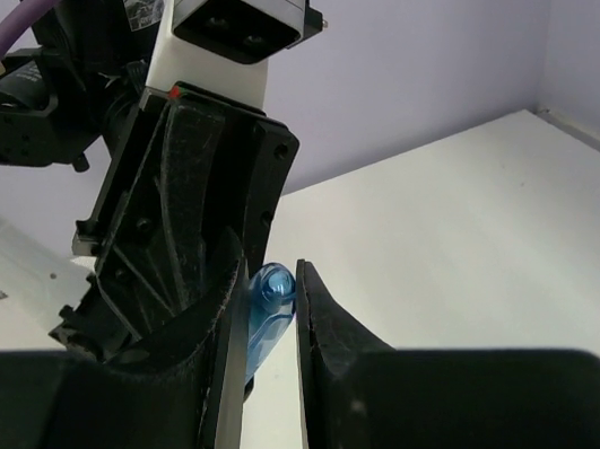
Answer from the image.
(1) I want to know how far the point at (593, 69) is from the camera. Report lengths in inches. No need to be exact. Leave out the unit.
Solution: 28
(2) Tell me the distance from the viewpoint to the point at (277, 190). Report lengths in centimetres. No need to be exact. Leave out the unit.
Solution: 21
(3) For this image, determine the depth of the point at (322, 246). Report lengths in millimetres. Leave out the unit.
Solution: 627
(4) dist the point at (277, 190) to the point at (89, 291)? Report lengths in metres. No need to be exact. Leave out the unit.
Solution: 0.35
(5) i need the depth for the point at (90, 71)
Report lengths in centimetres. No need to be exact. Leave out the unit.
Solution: 24
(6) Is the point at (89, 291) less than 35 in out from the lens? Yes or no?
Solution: yes
